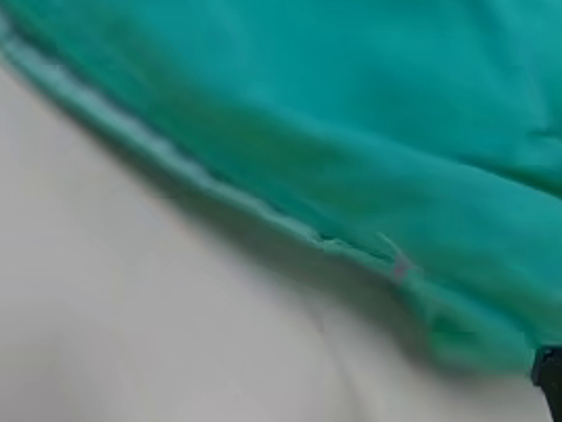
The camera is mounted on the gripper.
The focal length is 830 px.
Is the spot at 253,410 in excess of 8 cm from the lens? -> yes
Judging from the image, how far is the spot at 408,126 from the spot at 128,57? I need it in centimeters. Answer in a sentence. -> The vector from the spot at 408,126 to the spot at 128,57 has a length of 4.6 cm.
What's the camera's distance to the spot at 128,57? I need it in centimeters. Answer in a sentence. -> From where the picture was taken, the spot at 128,57 is about 13.1 cm away.
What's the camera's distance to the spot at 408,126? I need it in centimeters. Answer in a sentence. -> The camera sees the spot at 408,126 at a depth of 13.8 cm.
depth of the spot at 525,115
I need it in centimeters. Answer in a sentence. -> The depth at the spot at 525,115 is 14.2 cm.
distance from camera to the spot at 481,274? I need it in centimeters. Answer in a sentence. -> Seen from the camera, the spot at 481,274 lies at a depth of 13.3 cm.
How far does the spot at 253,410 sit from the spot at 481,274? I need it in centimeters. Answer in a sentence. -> The vector from the spot at 481,274 to the spot at 253,410 has a length of 4.2 cm.
